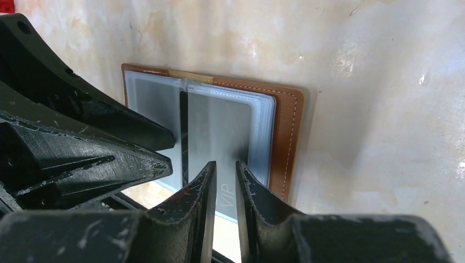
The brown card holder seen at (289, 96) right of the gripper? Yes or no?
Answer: Yes
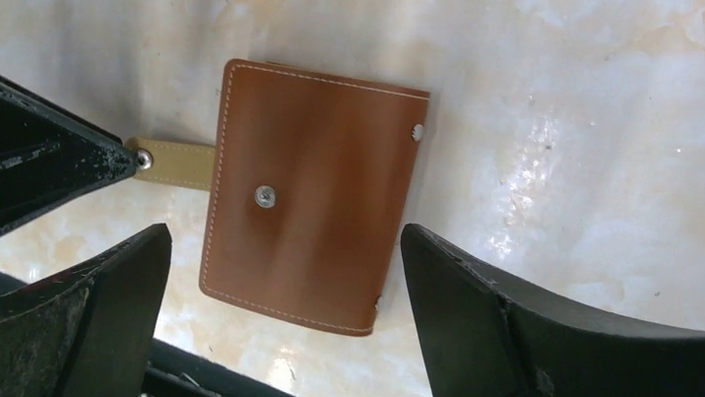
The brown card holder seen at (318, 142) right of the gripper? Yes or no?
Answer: Yes
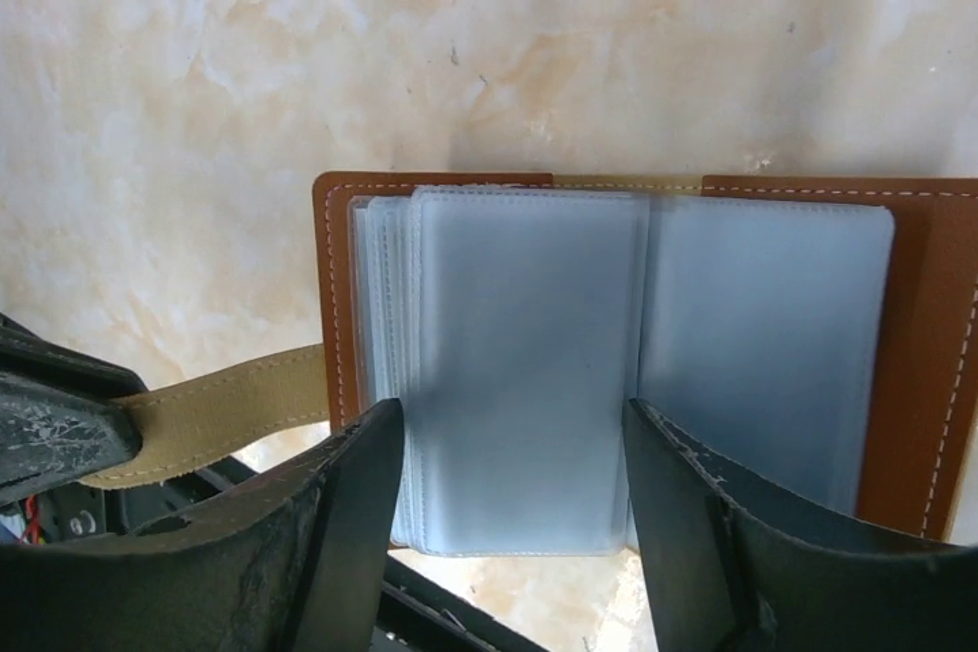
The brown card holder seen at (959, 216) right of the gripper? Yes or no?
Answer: Yes
